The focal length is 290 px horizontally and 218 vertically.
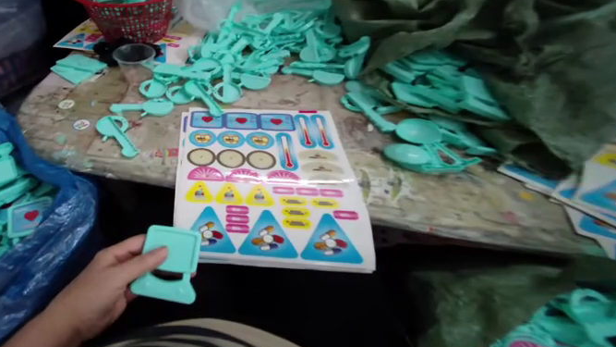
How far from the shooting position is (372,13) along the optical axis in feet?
1.601

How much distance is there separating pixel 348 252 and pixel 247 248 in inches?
4.15

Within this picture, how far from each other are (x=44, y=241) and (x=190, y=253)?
0.490 ft

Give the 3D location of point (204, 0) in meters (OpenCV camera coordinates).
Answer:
(-0.150, -0.386, 0.416)

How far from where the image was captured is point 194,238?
0.302 meters

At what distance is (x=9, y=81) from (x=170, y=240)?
714 millimetres

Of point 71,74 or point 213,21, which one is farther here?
point 213,21

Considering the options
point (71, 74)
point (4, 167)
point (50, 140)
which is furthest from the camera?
point (71, 74)

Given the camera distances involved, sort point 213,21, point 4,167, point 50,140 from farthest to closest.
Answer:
point 213,21 > point 50,140 > point 4,167

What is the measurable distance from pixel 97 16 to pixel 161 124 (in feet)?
0.977

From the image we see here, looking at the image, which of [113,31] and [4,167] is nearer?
[4,167]

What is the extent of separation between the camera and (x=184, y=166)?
349mm

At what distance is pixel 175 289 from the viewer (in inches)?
11.32

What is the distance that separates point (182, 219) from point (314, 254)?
5.81 inches

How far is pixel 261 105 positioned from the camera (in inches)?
17.64

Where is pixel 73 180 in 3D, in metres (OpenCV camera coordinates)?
(-0.243, 0.022, 0.261)

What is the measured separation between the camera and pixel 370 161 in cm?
44.6

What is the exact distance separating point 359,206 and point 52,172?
1.163ft

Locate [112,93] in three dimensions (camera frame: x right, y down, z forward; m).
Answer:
(-0.294, -0.161, 0.378)

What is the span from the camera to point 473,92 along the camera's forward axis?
49.1 cm

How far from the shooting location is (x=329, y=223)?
38.2cm

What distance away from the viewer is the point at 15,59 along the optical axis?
1.490ft
